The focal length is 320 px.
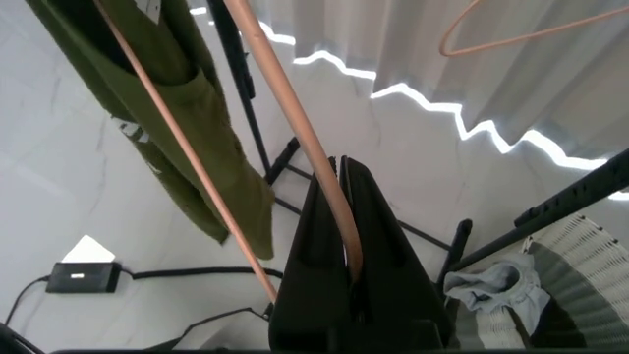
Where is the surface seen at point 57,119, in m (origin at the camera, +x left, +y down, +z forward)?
(1.173, -0.259, 1.416)

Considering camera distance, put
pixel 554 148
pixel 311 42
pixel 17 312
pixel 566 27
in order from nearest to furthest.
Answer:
pixel 566 27 < pixel 17 312 < pixel 554 148 < pixel 311 42

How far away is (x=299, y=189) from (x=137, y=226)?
62.8 cm

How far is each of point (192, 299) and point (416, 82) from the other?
1241 millimetres

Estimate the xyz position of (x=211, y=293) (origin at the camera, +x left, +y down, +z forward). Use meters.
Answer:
(0.350, 0.399, 1.070)

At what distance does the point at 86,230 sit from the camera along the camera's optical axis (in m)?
1.170

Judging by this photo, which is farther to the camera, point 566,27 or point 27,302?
point 27,302

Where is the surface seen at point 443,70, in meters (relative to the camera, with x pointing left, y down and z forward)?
(-0.515, -0.422, 1.250)

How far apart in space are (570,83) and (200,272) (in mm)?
1379

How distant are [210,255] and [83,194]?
1.979ft

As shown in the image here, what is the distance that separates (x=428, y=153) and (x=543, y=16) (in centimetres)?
57.2

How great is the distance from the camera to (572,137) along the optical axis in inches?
46.88

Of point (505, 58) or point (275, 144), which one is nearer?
point (505, 58)

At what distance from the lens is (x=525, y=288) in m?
0.547

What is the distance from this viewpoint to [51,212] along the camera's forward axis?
3.948ft

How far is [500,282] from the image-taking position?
1.913ft

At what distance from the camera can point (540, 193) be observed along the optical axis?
1.208 m

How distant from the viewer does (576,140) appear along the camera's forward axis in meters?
1.186

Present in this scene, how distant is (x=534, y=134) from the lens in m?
1.268

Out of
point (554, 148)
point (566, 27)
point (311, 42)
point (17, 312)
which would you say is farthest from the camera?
point (311, 42)

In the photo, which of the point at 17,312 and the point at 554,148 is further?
the point at 554,148

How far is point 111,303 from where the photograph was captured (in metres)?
1.051

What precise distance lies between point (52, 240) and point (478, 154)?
1683 millimetres
